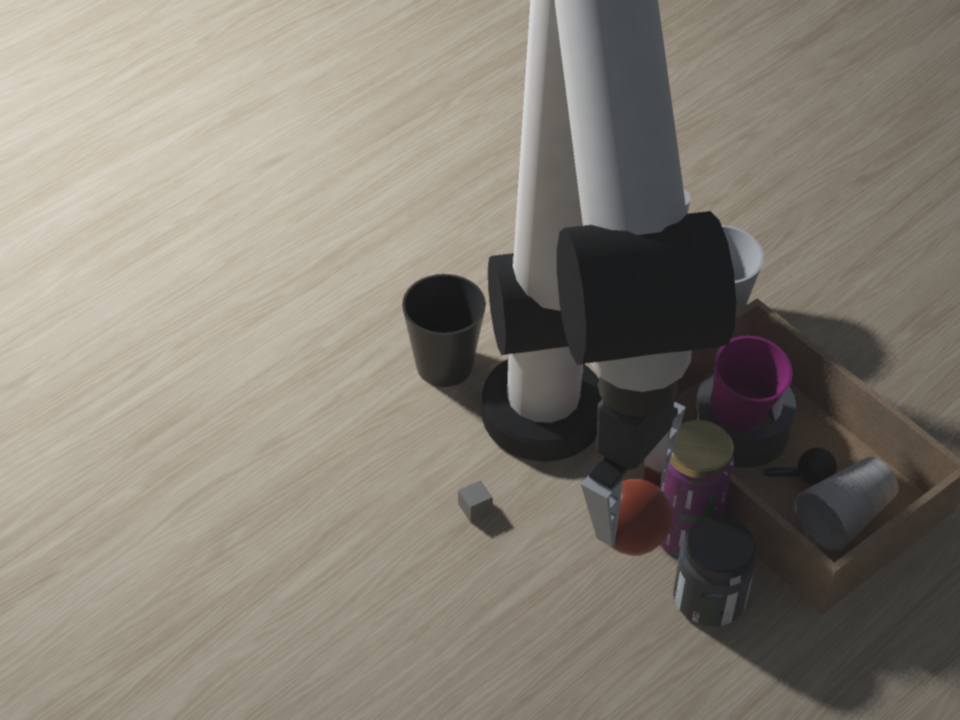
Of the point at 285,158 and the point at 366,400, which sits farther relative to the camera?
the point at 285,158

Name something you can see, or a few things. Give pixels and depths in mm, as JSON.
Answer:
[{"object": "cup", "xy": [444, 314], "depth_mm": 1862}]

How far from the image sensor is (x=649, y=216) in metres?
1.202

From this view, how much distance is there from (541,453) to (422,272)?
31.0 cm

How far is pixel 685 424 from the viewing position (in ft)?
5.360

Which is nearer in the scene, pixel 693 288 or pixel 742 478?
pixel 693 288

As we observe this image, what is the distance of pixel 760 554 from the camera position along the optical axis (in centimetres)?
170.3

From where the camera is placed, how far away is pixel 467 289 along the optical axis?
1.828 metres

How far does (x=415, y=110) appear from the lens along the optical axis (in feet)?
7.081

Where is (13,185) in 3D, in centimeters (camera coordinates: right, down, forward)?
(-56.9, -21.3, 205.7)

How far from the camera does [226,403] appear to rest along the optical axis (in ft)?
6.018

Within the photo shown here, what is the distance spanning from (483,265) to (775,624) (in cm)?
56.7

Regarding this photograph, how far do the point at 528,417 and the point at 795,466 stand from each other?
0.943 feet

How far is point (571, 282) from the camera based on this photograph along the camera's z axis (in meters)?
1.216

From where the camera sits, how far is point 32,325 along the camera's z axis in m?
1.906

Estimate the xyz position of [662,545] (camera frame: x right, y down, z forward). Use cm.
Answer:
(18.5, 18.8, 170.6)

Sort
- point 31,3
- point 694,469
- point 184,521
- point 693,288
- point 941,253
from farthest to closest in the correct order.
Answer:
1. point 31,3
2. point 941,253
3. point 184,521
4. point 694,469
5. point 693,288

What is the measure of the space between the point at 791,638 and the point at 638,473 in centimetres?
24.3
